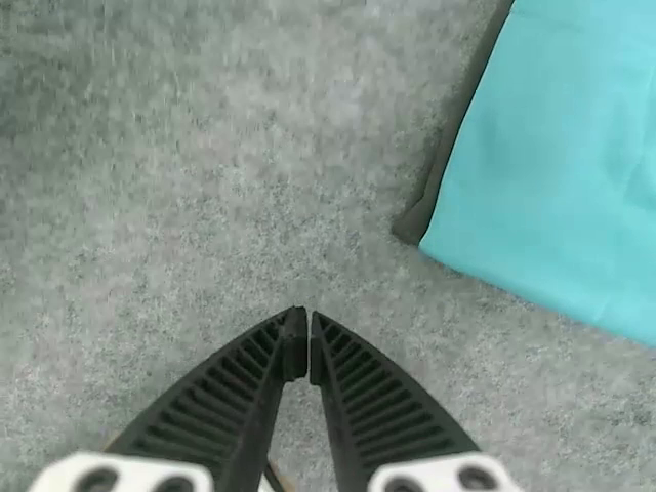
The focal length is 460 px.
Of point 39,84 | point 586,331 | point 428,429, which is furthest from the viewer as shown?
point 586,331

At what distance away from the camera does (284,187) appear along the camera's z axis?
259mm

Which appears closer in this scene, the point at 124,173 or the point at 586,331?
the point at 124,173

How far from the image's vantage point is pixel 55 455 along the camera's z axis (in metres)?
0.26

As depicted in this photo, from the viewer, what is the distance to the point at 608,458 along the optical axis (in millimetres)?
306

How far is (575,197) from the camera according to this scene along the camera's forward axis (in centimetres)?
24.0

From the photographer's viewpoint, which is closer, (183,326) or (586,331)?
(183,326)

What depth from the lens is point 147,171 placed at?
0.25 m

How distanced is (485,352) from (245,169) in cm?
18.1

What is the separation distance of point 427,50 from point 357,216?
4.02 inches

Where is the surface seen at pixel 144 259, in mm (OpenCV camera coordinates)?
(-106, 7, 253)

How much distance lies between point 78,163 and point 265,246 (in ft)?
0.35

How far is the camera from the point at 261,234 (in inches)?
10.24

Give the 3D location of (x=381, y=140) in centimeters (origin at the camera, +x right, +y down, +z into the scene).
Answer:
(2.5, -6.0, 26.4)

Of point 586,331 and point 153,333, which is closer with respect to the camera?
point 153,333

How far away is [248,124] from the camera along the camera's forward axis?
254mm

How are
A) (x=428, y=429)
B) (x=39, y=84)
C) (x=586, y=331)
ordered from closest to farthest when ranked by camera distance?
(x=428, y=429)
(x=39, y=84)
(x=586, y=331)

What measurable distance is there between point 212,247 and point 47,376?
0.11 m

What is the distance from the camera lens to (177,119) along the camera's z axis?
24.8 cm

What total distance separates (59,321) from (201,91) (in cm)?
14.5

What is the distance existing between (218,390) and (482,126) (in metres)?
0.20

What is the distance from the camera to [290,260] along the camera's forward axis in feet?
0.86

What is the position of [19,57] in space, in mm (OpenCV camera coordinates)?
(-163, -96, 235)
